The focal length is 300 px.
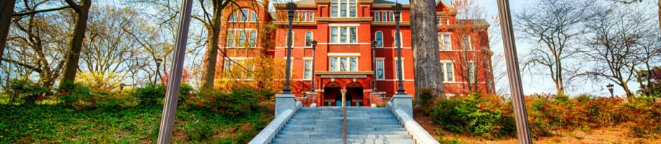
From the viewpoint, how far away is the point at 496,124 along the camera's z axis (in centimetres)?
750

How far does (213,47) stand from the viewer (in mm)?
12727

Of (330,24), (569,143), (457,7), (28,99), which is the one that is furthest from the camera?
(330,24)

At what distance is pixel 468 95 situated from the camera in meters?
8.78

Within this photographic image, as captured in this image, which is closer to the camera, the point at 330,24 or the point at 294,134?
the point at 294,134

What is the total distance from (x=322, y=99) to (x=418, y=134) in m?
17.0

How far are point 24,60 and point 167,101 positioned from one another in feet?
66.3

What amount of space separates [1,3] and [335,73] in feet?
61.5

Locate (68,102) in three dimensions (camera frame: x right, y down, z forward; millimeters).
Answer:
(-7464, 875, 8594)

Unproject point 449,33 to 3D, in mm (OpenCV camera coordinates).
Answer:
(10050, -3269, 25500)

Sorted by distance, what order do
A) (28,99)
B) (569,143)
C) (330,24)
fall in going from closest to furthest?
(569,143)
(28,99)
(330,24)

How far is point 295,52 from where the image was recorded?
2612 centimetres

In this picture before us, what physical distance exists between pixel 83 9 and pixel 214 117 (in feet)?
20.6

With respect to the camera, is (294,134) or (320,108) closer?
(294,134)

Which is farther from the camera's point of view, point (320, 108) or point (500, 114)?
point (320, 108)

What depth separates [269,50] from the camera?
27250 mm

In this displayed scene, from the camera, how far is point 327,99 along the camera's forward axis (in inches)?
1032

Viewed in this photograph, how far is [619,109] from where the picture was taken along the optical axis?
8.87 metres

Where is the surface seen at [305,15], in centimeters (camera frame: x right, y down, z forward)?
(-237, -539, 2867)

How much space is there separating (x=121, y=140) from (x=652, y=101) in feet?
49.9

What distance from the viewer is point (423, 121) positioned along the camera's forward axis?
9.07 metres

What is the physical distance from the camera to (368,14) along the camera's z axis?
27156mm

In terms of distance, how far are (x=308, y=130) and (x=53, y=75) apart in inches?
459
